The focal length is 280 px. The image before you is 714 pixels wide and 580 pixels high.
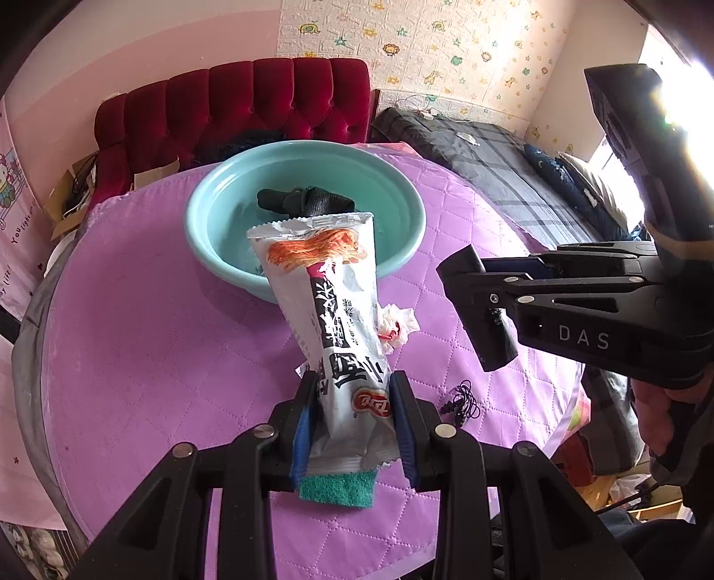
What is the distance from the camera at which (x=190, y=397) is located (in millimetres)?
239

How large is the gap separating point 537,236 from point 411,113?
0.95m

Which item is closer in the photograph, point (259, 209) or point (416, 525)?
point (416, 525)

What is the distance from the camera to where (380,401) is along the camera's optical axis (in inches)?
3.91

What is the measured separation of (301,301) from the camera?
0.11 m

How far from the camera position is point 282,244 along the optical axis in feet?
0.42

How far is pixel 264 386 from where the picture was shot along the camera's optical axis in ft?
0.86

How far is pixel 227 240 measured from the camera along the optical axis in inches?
12.37

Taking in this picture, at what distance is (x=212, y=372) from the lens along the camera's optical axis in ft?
0.85

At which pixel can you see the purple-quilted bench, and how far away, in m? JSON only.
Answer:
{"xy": [147, 338], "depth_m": 0.256}

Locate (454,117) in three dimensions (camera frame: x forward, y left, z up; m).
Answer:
(1.344, -0.655, 1.217)

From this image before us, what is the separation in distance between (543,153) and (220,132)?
5.902 feet

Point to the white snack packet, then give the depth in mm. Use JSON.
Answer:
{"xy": [339, 312], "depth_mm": 109}

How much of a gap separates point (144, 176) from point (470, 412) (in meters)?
1.26

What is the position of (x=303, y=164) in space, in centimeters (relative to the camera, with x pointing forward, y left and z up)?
(35.8, 7.1, 21.0)

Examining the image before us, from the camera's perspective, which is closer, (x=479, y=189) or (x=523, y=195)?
(x=479, y=189)

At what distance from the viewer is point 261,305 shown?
30.8 cm

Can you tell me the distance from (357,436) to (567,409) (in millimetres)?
376

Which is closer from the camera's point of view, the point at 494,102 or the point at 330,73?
the point at 330,73
